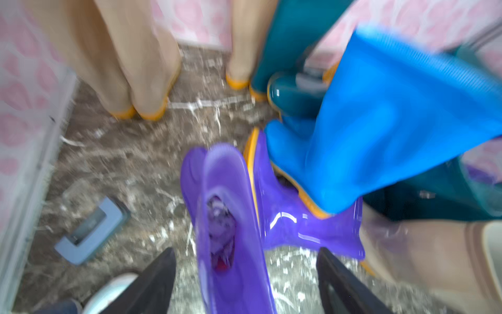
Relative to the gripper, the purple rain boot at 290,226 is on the right.
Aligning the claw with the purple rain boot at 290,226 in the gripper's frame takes 8.9 cm right and 18.2 cm down.
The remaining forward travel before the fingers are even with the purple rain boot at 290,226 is 18.7 cm.
